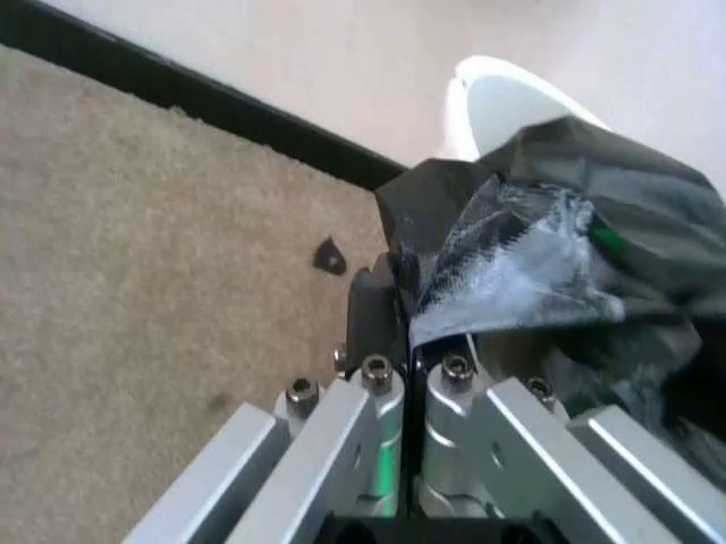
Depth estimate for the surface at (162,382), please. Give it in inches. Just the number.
12.6
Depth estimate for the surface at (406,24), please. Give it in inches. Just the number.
18.2
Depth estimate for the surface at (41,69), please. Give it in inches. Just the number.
16.6
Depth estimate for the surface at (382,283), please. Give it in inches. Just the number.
4.2
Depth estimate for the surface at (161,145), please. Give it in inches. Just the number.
17.6
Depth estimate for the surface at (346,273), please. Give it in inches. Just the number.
19.2
